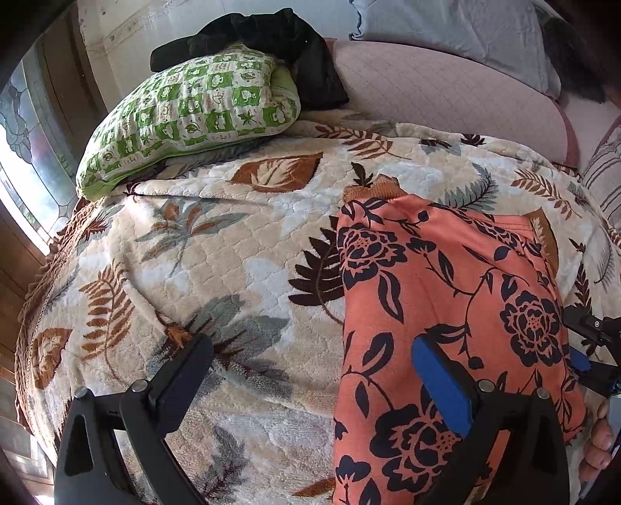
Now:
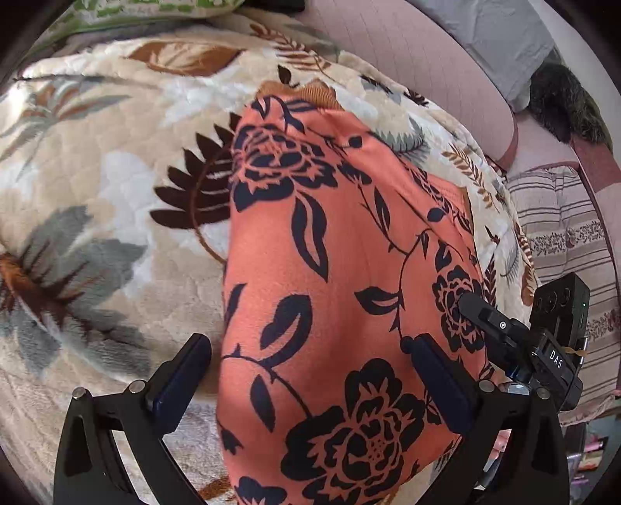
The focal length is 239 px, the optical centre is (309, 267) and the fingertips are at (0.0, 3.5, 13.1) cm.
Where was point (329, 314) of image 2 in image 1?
[405, 343]
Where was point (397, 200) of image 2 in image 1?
[461, 253]
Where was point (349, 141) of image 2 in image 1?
[418, 216]
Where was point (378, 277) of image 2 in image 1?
[445, 316]
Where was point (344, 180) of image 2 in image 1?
[412, 254]
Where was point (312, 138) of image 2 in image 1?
[388, 226]
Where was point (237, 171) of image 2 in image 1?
[343, 263]
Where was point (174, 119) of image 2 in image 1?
[289, 229]
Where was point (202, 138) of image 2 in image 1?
[314, 240]
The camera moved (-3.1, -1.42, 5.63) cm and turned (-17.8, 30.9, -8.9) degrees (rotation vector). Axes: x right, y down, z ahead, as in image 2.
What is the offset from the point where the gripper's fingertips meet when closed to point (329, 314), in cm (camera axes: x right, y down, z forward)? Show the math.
Match in image 1: (405, 343)
Lens distortion: too large to triangulate
Depth ≈ 8.9 cm
Right of the camera = (x - centre x) × depth / focal length = (329 - 309) × 8.9 / 239 = 0.7 cm
Down from the camera = (y - centre y) × depth / focal length = (314 - 267) × 8.9 / 239 = 1.8 cm
From the fingertips = (right, down, depth) - fingertips = (0.7, 1.8, 8.9) - (0.0, 3.5, 13.1) = (0.7, -1.7, -4.2) cm
Between the fingers? no
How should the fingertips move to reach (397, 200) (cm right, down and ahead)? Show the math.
Match in image 1: (461, 253)
Lens distortion: too large to triangulate
Depth ≈ 14.8 cm
Right of the camera ≈ 5.9 cm
Down from the camera ≈ -4.5 cm
From the fingertips = (right, down, depth) - fingertips = (5.9, -4.5, 14.8) - (0.0, 3.5, 13.1) = (5.9, -8.0, 1.7) cm
Between the fingers? no
